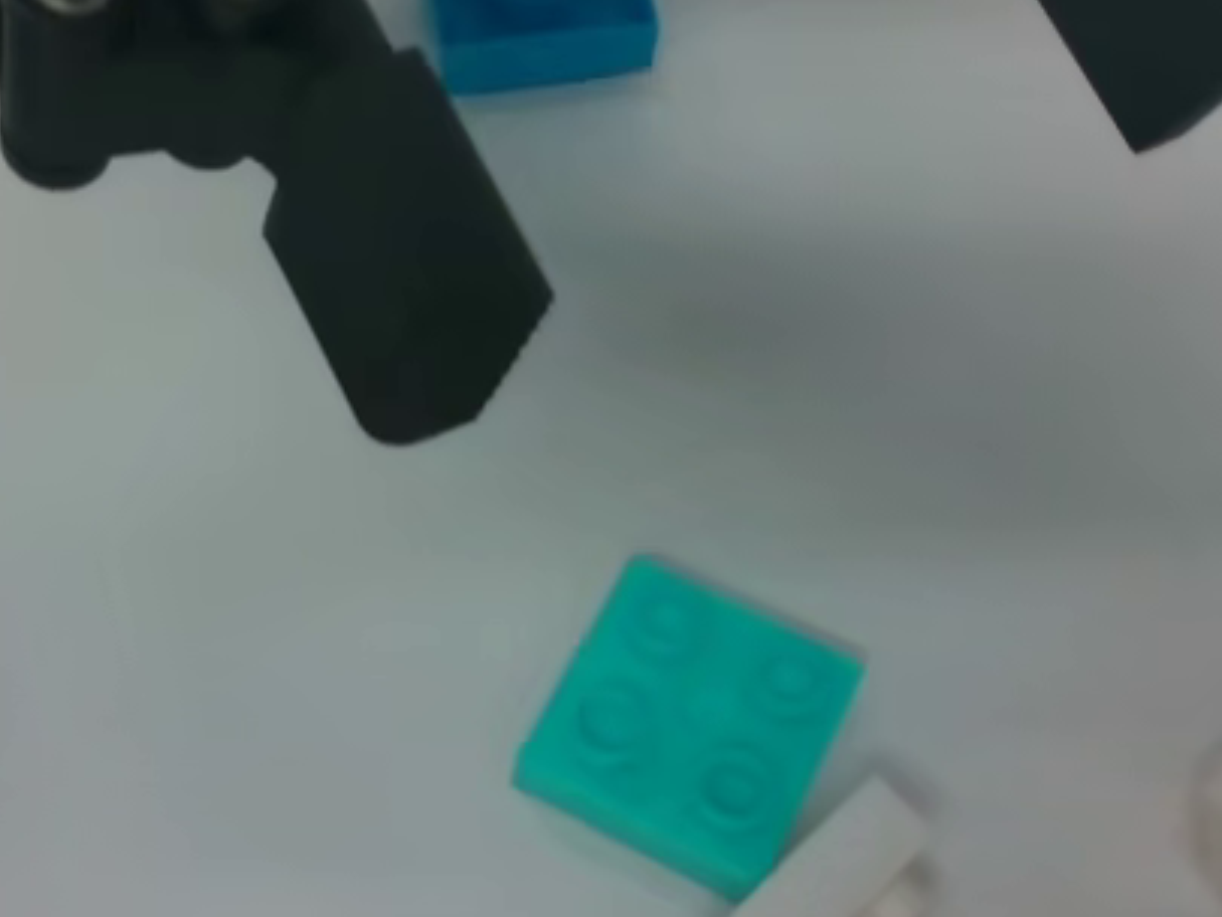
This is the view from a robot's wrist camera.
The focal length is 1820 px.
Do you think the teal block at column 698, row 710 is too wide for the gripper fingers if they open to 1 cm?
yes
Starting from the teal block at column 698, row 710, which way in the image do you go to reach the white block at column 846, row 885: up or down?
down
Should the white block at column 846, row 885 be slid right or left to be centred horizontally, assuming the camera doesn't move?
left
